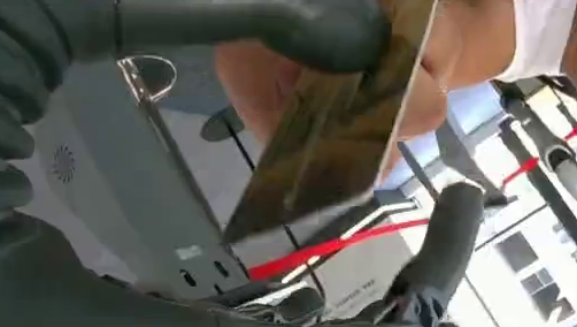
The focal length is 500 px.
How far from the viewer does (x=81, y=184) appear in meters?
1.28

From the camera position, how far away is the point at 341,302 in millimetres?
5729

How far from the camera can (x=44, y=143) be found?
1365mm

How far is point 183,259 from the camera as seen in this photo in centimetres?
119.5

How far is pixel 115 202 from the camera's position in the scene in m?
1.20

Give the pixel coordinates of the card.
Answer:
[360, 103]

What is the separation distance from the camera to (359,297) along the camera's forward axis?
5.68 meters

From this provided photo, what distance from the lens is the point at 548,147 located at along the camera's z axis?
168.8 cm
